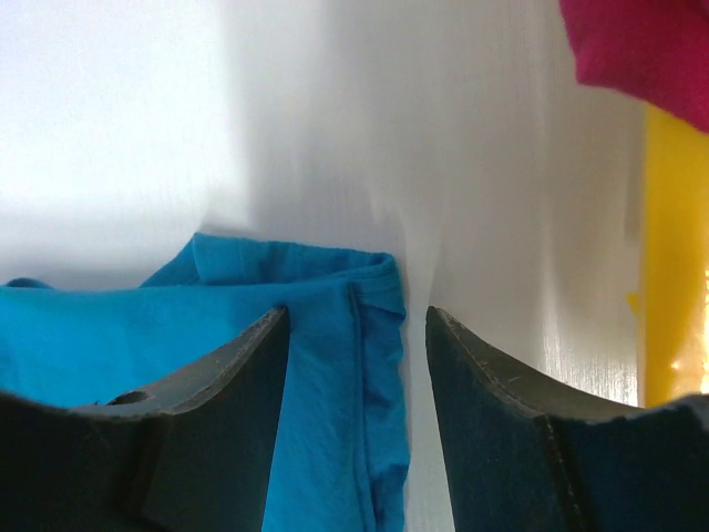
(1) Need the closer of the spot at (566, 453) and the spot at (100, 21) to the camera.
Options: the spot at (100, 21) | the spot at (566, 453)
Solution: the spot at (566, 453)
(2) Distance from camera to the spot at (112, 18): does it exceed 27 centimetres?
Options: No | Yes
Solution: No
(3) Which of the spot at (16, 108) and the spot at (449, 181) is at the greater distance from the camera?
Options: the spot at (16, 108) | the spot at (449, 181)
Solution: the spot at (16, 108)
